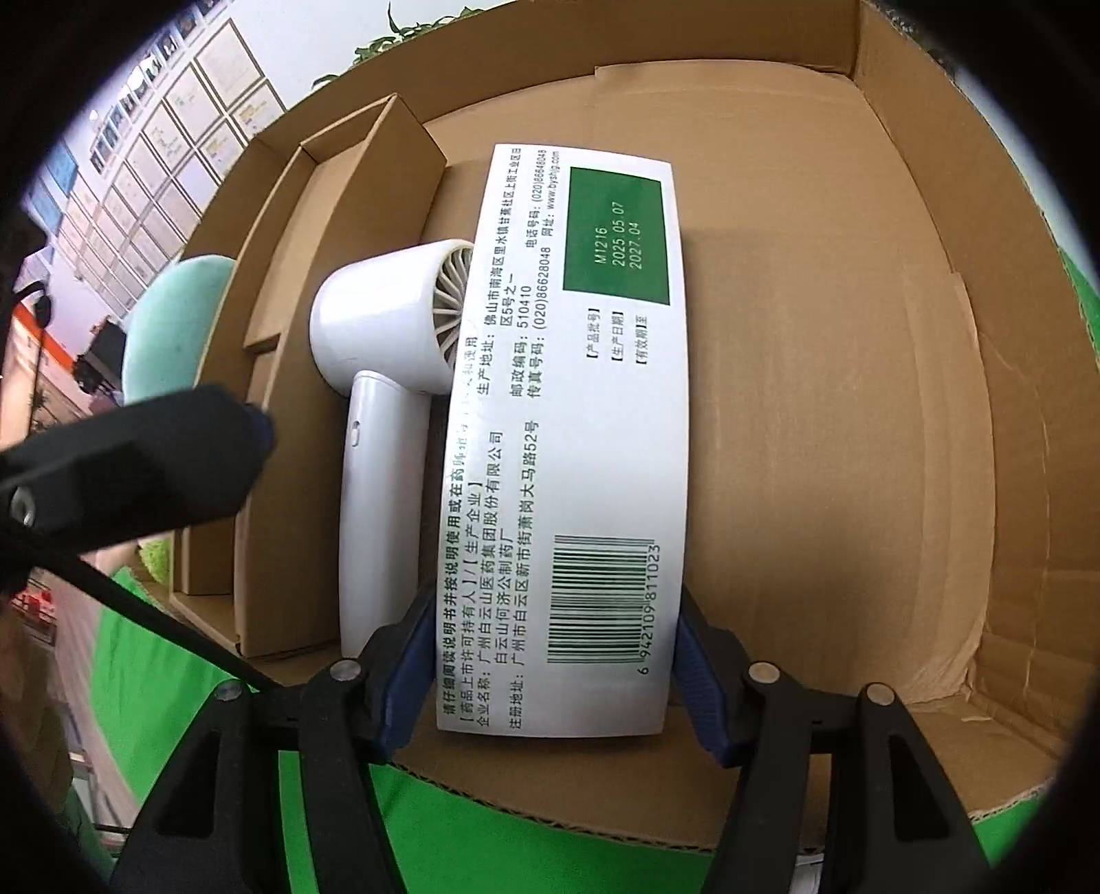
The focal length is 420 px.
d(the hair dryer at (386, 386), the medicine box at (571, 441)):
65 millimeters.
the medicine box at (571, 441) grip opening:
60 millimeters.
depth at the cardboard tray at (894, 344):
106 millimeters.
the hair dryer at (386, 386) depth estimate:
125 millimeters.
